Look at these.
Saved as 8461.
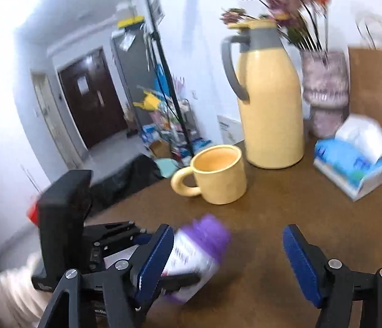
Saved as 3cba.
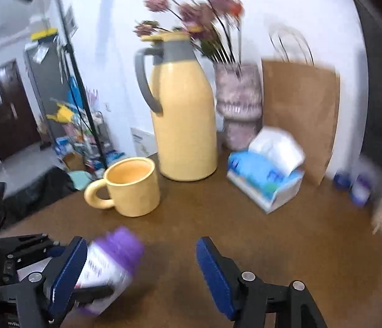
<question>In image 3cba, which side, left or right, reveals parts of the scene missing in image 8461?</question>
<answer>right</answer>
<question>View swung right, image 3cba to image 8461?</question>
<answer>no</answer>
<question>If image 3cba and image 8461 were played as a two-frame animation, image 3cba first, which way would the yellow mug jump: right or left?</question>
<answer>right</answer>
